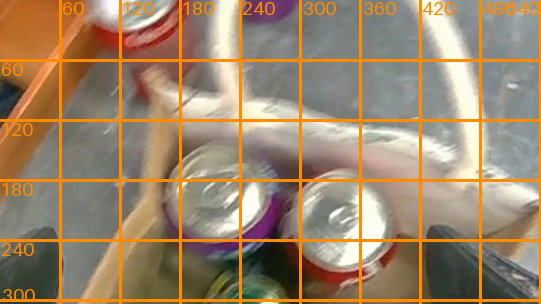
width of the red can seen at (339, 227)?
5.9 cm
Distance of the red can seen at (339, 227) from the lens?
33.4 cm
